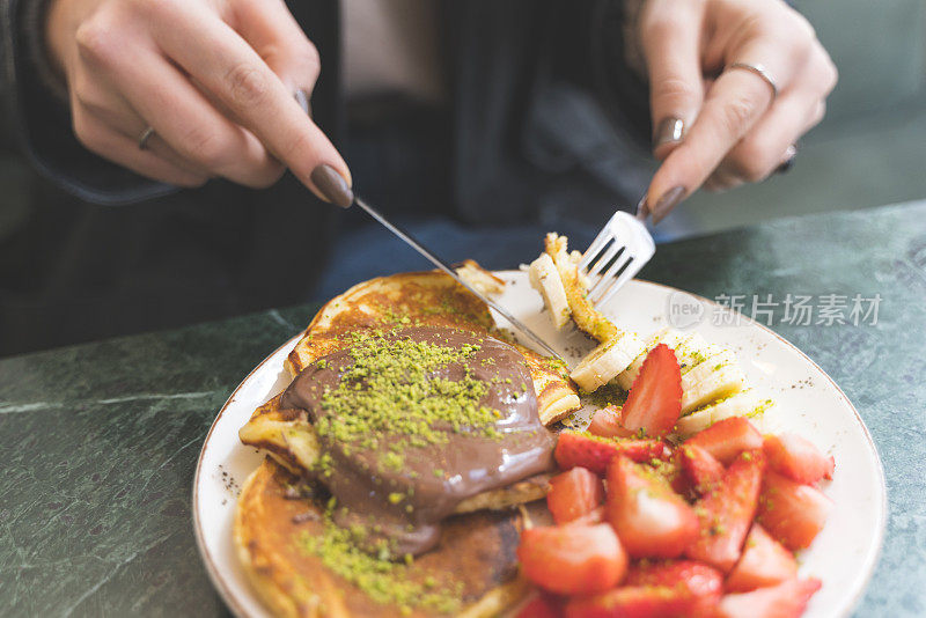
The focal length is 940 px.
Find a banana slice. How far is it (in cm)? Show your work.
Position in the image: (722, 412)
Edge pixels: (675, 428), (770, 399)
Size in the image = sqrt((770 - 675)^2 + (428 - 399)^2) = 99 px
True size: about 3.6 cm
Depth = focal length * true size / size in the image = 940 * 3.6 / 99 = 34.2 cm
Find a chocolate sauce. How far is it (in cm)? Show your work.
Position in the image: (435, 461)
Edge pixels: (324, 484), (535, 398)
Size in the image = sqrt((535 - 324)^2 + (484 - 398)^2) = 228 px
True size: about 7.5 cm
Depth = focal length * true size / size in the image = 940 * 7.5 / 228 = 30.9 cm
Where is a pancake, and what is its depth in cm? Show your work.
Position in the image: (392, 313)
Edge pixels: (242, 428), (561, 363)
Size in the image = sqrt((561 - 242)^2 + (428 - 363)^2) = 326 px
True size: about 13.9 cm
Depth = focal length * true size / size in the image = 940 * 13.9 / 326 = 40.1 cm
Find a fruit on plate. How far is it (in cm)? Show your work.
Position in the image: (728, 513)
Edge pixels: (707, 563), (755, 450)
Size in the image = sqrt((755 - 707)^2 + (563 - 450)^2) = 123 px
True size: about 3.9 cm
Depth = focal length * true size / size in the image = 940 * 3.9 / 123 = 29.8 cm
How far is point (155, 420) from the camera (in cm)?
39.2
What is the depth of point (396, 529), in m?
0.299
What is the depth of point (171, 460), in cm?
37.0
